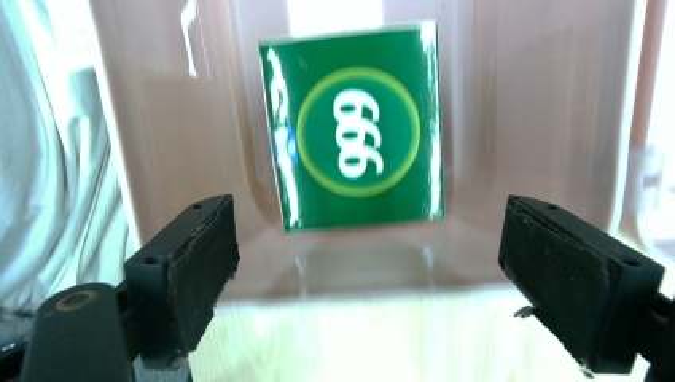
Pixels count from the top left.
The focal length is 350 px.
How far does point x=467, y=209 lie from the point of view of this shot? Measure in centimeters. 23.8cm.
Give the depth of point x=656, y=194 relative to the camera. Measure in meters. 0.235m.
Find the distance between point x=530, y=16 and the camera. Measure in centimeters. 21.0cm.
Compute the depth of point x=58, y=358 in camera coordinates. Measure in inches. 1.9in.
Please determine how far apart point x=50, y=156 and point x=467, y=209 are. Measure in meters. 0.315m.
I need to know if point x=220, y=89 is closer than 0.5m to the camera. Yes.
